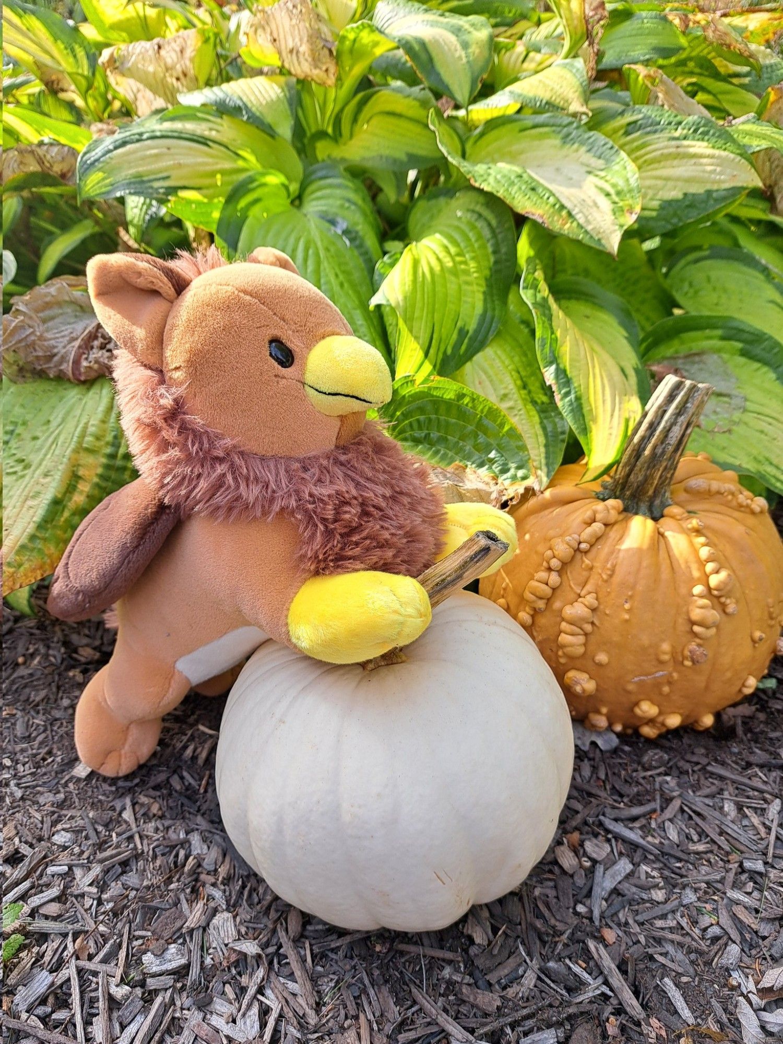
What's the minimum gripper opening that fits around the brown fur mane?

around 6.3 in

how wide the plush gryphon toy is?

around 7.4 in

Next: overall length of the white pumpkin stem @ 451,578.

around 3.5 in

